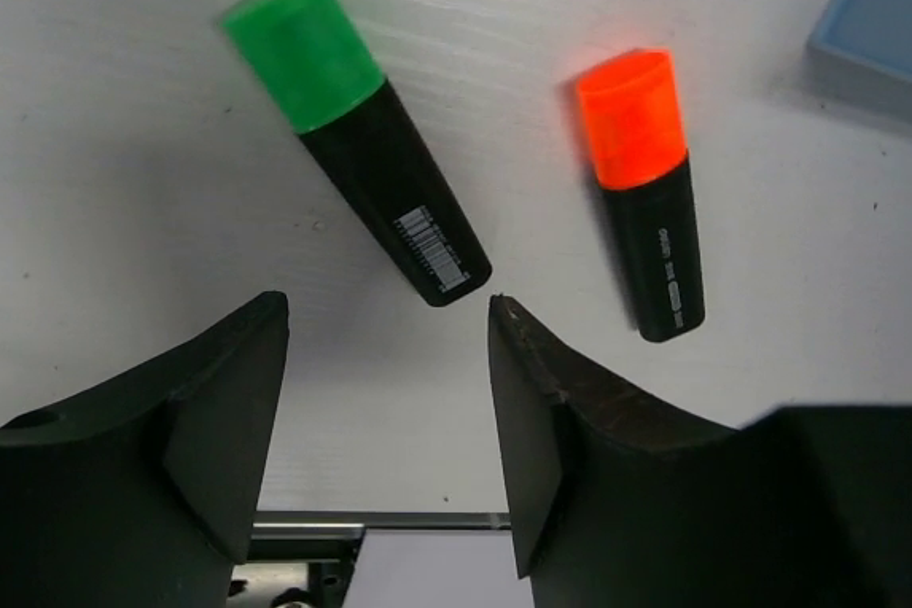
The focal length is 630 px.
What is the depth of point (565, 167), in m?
0.190
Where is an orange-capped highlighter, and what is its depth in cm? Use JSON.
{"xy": [627, 94], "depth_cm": 16.4}
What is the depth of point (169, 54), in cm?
15.4
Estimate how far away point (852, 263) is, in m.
0.233
